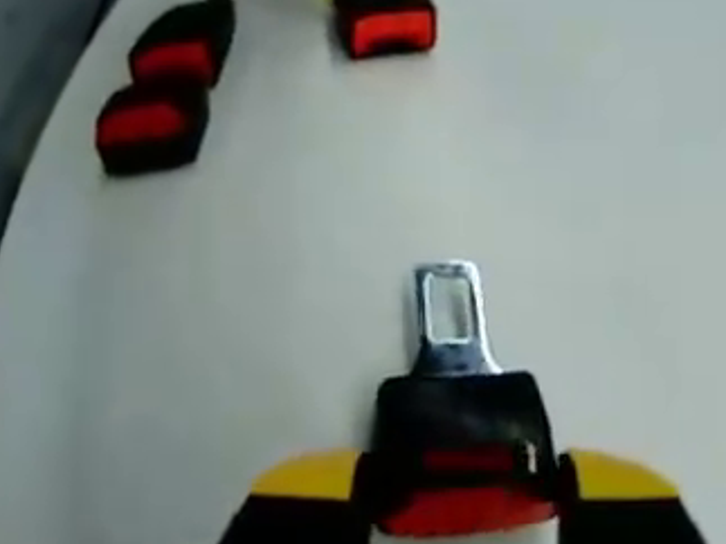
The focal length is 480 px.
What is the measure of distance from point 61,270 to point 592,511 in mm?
212

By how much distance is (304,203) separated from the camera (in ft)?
0.635

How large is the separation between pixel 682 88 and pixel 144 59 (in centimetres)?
31.7

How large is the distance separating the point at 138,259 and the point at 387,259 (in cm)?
10.4

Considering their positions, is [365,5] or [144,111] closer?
[144,111]

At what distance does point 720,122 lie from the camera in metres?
0.219

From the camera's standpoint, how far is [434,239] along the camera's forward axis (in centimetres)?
18.2

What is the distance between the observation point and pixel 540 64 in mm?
243

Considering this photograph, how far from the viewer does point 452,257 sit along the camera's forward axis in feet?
0.582

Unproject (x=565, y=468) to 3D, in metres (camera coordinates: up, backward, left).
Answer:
(-0.049, -0.102, -0.048)

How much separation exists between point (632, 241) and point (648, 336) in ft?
0.145

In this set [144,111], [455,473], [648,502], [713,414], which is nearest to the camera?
[648,502]

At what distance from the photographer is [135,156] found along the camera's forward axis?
19.4 cm

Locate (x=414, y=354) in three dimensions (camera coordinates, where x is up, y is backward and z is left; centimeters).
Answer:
(-2.8, -15.9, -1.7)

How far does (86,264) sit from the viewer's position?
7.23 inches

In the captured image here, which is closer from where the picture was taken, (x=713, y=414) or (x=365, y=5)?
(x=713, y=414)

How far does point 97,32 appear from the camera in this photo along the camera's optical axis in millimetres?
292

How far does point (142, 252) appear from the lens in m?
0.185

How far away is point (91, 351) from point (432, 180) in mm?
157

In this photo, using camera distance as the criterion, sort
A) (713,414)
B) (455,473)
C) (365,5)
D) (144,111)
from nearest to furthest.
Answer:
(455,473) → (713,414) → (144,111) → (365,5)

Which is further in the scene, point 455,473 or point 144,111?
point 144,111

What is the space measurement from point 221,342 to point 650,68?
292 millimetres

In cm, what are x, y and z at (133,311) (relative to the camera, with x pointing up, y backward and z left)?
(-1.6, -17.2, 9.1)
